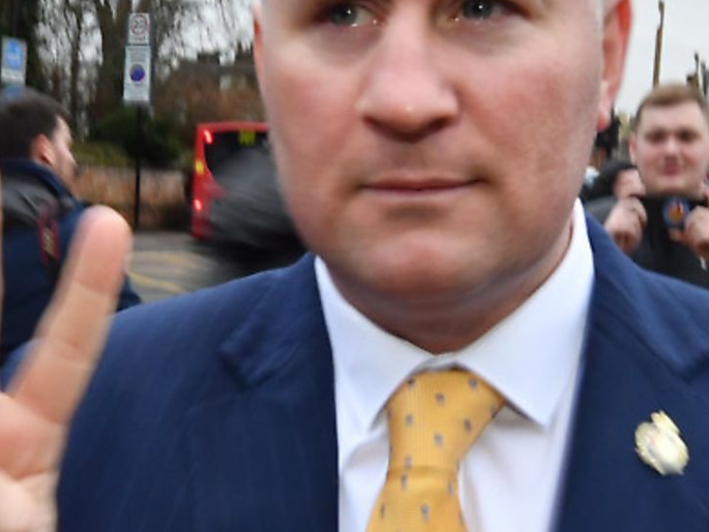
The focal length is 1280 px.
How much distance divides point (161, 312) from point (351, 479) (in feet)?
1.11

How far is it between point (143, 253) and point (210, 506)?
22.7 meters

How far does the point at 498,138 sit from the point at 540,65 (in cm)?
9

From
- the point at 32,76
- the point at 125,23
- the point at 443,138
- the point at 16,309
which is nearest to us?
the point at 443,138

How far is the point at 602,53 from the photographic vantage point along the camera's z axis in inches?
54.0

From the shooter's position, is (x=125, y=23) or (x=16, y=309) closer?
(x=16, y=309)

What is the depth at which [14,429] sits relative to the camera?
1.15m

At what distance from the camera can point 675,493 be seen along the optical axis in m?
1.33

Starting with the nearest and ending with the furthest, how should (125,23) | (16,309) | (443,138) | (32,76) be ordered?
1. (443,138)
2. (16,309)
3. (32,76)
4. (125,23)

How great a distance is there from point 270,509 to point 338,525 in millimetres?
78

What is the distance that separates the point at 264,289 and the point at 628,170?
11.5 feet

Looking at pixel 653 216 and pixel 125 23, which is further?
pixel 125 23

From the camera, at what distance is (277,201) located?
11.7 ft

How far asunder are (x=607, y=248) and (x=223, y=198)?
7.66ft

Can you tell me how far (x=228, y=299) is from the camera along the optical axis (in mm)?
1582

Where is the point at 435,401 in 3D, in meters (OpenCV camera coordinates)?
(0.09, 0.15, 1.39)

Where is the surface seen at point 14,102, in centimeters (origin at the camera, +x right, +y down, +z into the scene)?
(-116, -56, 436)

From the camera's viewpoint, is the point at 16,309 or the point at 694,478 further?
the point at 16,309

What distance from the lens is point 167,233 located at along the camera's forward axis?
31.9 metres

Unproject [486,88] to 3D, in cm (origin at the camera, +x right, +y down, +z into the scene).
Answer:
(13, -17, 124)

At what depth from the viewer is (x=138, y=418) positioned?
4.63 ft

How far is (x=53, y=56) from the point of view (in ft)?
117

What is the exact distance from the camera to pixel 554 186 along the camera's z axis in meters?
1.28
